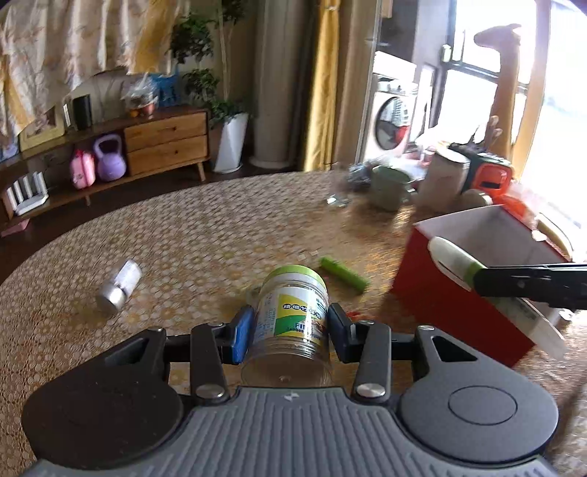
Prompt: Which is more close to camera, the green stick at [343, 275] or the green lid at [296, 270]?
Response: the green lid

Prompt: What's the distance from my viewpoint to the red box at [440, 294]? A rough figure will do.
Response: roughly 0.28 m

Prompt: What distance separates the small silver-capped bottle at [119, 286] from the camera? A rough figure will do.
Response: roughly 0.29 m

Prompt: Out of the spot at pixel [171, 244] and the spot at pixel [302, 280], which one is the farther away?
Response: the spot at pixel [171, 244]

